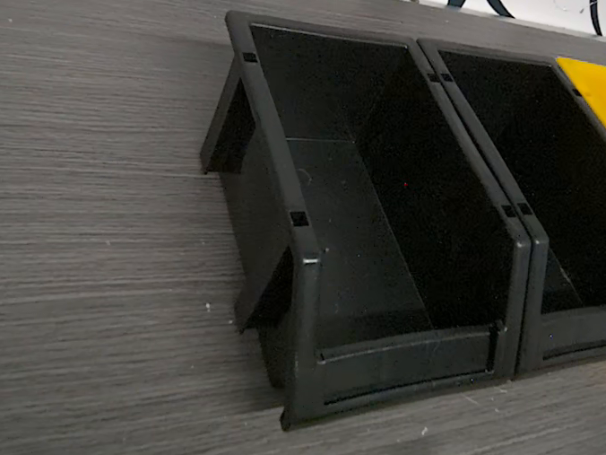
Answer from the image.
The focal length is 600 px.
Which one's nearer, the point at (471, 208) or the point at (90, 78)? point at (471, 208)
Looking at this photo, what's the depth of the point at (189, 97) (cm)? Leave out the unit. 37.5
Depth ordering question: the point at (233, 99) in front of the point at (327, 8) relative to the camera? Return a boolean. True
